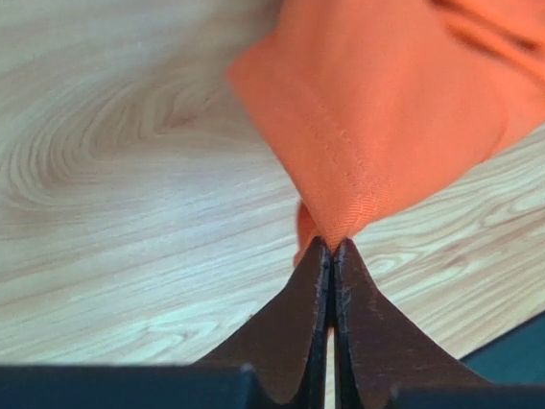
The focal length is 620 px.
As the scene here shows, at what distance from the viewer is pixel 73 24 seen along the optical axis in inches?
9.41

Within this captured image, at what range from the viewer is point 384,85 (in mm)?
212

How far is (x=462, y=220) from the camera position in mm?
344

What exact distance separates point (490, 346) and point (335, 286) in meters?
0.29

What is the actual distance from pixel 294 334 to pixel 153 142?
183mm

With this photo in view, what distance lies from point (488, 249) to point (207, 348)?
175 millimetres

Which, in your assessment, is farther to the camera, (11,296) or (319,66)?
(11,296)

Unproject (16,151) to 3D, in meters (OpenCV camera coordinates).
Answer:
(-0.093, -0.020, 0.238)

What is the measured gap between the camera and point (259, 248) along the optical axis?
0.947 ft

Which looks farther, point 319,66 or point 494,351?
point 494,351

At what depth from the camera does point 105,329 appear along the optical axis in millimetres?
263

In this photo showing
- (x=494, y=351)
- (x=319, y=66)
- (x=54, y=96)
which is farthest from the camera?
(x=494, y=351)

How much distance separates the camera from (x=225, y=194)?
277 millimetres

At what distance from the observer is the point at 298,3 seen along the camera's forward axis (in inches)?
9.34

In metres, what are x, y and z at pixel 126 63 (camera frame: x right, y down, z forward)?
(-0.057, -0.056, 0.250)

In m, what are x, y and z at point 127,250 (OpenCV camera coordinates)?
(-0.058, 0.018, 0.262)

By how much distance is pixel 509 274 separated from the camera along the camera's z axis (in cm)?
36.8

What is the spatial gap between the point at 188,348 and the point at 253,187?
0.08 metres

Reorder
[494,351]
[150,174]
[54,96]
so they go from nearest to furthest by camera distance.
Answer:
[54,96], [150,174], [494,351]

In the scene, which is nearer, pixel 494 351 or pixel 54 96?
pixel 54 96

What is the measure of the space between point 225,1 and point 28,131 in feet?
0.31

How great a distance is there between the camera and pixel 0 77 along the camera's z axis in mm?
232

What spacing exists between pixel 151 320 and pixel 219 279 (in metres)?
0.03
